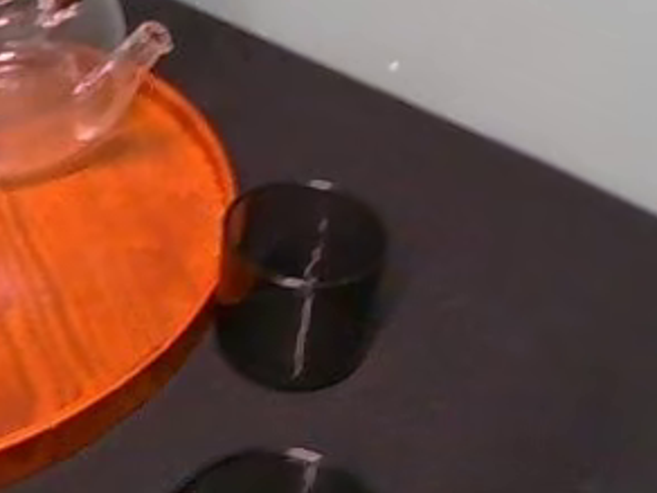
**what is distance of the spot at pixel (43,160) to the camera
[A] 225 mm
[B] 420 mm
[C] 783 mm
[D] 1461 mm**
[B] 420 mm

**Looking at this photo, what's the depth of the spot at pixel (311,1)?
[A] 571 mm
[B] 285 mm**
[A] 571 mm

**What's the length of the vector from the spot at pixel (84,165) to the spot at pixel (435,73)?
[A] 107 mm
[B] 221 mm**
[B] 221 mm

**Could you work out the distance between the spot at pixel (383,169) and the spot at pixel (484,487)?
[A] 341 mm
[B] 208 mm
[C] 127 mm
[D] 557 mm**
[B] 208 mm

